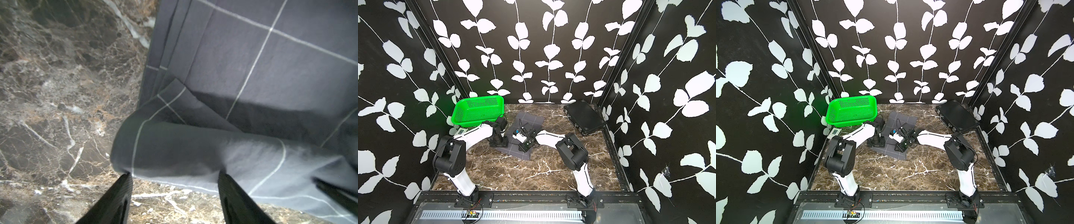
How far left or right of the fingertips is the cloth at (271, 67) in metres? Round it.
=> 0.07 meters to the right
How far past the fingertips, in the pointing direction, is the cloth at (271, 67) in metres? Round it.
=> about 0.03 meters
